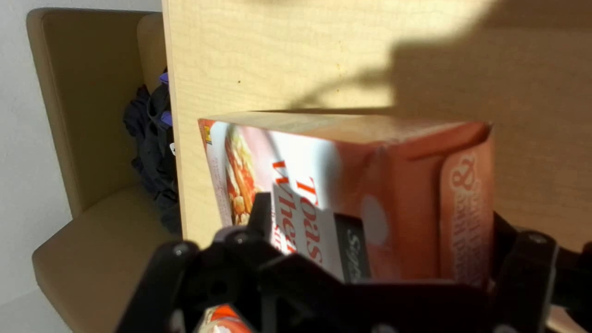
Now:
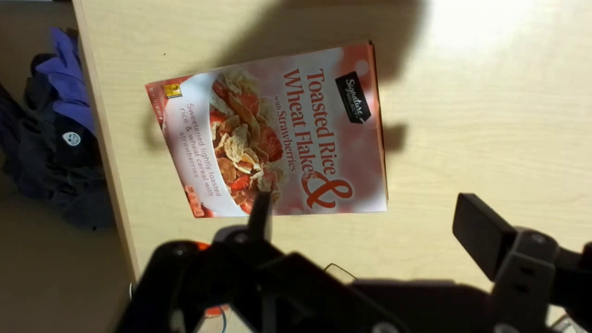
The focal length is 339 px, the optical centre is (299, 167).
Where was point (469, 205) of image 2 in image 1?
on the gripper
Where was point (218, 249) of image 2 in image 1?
on the gripper
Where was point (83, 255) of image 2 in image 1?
hidden
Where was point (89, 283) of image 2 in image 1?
hidden
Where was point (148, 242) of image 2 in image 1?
hidden
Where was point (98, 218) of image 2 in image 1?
hidden
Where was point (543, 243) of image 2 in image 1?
on the gripper
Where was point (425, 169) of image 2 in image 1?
out of view
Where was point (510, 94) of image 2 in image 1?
out of view
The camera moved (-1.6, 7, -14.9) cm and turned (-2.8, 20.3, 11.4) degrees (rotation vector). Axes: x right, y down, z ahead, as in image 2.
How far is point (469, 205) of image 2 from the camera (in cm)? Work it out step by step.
Same point in image 1: it moves with the camera, so can't triangulate
Estimated depth ≈ 14.4 cm
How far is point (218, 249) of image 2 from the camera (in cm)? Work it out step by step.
Same point in image 1: it moves with the camera, so can't triangulate
Estimated depth ≈ 11.4 cm
